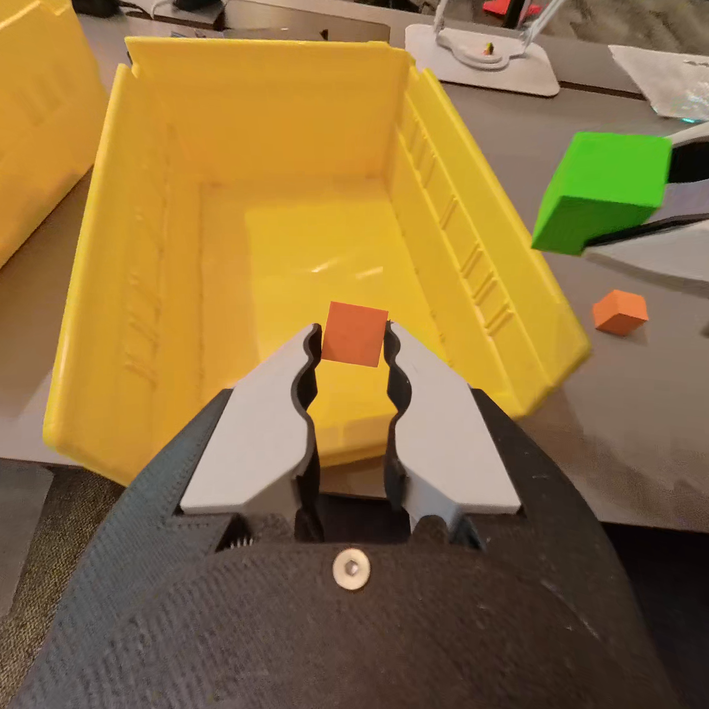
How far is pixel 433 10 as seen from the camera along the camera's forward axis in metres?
2.19

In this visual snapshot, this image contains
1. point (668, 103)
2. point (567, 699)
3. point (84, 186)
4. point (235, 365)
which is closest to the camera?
point (567, 699)

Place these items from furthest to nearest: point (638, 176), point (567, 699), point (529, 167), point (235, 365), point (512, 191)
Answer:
point (529, 167), point (512, 191), point (235, 365), point (638, 176), point (567, 699)

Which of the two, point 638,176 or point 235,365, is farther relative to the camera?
point 235,365

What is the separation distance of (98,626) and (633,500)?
11.30 inches

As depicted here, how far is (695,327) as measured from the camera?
0.917ft

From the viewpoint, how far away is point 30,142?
24.4 cm

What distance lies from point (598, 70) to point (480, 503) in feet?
2.44

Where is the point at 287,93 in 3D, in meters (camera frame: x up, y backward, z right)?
(0.215, -0.259, -0.055)

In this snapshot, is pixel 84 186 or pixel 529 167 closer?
pixel 84 186

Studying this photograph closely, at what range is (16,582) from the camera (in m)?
0.47

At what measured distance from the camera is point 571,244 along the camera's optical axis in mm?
105

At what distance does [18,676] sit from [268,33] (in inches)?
47.23

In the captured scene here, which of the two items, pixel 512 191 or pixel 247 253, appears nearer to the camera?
pixel 247 253

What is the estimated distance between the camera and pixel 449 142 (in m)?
0.22

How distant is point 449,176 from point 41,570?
3.493 feet

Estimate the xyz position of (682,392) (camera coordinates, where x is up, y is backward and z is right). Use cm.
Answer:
(-3.2, -24.8, 26.7)

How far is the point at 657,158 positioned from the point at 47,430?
20.4cm

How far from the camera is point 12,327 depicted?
0.23 m

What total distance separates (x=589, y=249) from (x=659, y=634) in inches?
11.34

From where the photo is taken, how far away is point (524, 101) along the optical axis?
1.428 ft

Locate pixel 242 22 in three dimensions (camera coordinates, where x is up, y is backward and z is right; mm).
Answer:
(490, -467, -166)

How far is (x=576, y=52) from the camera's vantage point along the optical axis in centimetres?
51.8
